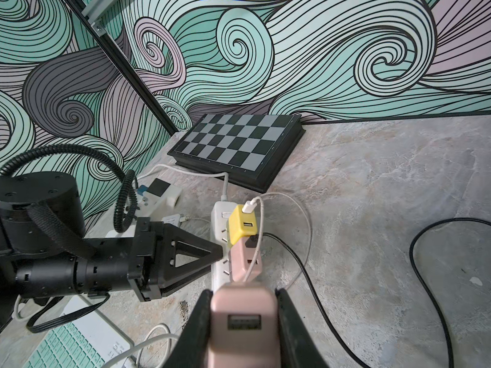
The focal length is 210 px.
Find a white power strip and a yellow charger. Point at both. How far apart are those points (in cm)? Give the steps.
White power strip: at (222, 210), depth ≈ 30.2 cm
Yellow charger: at (242, 221), depth ≈ 25.4 cm
Difference in the image plane ≈ 3.0 cm
Depth difference = 30.2 - 25.4 = 4.8 cm
Straight-line distance = √(difference in the image plane² + depth difference²) = √(3.0² + 4.8²) = 5.7 cm
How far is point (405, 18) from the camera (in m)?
0.315
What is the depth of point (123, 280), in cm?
22.3
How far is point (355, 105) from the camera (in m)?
0.437
